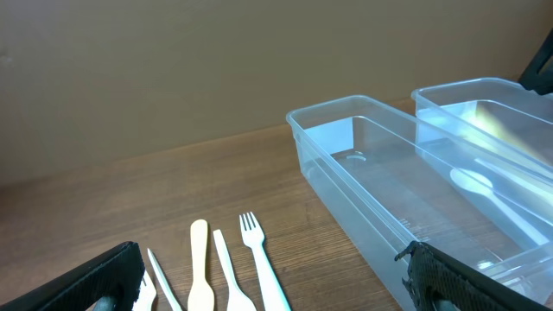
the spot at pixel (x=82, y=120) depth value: 55.5 centimetres
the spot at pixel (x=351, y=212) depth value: 28.6 centimetres
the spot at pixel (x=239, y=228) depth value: 36.6 centimetres
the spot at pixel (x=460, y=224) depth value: 31.3 centimetres
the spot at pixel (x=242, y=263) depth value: 31.7 centimetres
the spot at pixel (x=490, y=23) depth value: 60.3 centimetres
